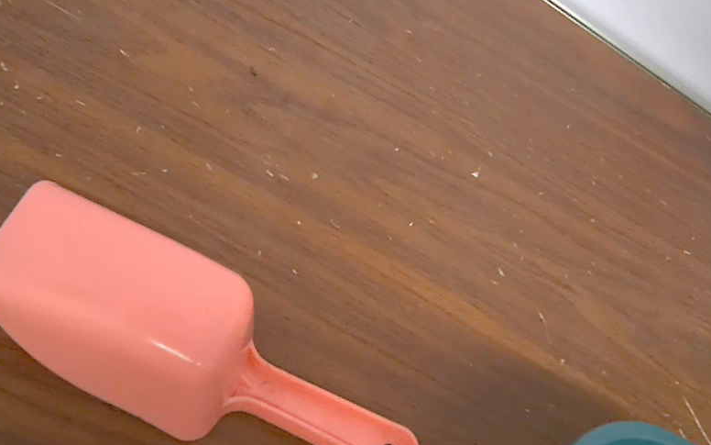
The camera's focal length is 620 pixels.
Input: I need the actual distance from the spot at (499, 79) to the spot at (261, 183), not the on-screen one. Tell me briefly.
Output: Looks like 18.3 cm.
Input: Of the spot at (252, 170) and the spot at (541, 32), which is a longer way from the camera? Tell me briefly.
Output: That would be the spot at (541, 32).
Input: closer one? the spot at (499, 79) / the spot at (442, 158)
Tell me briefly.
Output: The spot at (442, 158) is closest.
